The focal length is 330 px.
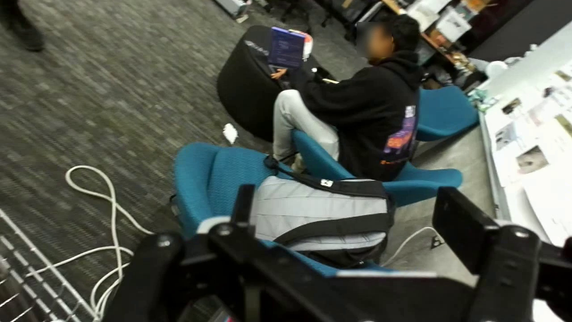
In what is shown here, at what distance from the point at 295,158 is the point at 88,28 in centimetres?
133.3

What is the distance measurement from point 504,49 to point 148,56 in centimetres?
442.5

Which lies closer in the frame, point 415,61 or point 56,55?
point 415,61

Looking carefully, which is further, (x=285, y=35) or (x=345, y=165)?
(x=285, y=35)

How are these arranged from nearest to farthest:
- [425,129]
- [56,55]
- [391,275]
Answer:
[391,275], [56,55], [425,129]

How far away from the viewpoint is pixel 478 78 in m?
4.267

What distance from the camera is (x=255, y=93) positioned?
6.020 feet

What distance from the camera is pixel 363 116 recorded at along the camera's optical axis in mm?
1394

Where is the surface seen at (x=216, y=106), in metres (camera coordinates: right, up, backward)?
(-0.435, 0.336, -2.026)

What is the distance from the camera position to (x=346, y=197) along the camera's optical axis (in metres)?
1.099

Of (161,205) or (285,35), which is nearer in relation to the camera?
(161,205)

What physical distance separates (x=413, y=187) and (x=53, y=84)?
1607 mm

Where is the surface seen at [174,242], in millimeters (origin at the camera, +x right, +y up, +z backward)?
(-35, -26, -104)

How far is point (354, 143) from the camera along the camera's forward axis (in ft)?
4.876

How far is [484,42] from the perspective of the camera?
14.519 ft

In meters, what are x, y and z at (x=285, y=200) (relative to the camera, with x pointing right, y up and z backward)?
(-0.004, -0.139, -1.149)

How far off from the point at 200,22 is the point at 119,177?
5.245 ft

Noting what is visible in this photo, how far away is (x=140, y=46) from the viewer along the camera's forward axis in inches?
76.79

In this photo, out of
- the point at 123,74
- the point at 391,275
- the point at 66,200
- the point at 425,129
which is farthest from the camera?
the point at 425,129

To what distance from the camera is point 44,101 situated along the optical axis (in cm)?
139.8

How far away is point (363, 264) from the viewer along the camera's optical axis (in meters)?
0.982

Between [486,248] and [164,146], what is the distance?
5.405 feet

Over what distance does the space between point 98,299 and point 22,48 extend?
1.191m
